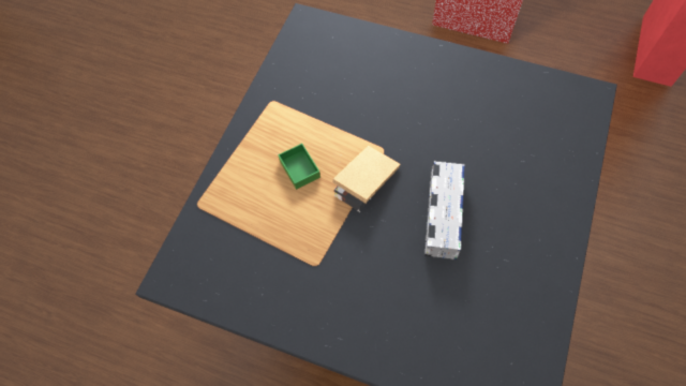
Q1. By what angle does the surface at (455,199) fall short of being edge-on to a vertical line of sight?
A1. 90°

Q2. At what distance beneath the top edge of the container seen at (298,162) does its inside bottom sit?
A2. 2.5 centimetres

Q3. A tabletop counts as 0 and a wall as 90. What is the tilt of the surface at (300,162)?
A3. 0°

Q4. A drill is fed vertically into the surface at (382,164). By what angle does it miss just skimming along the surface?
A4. 73°

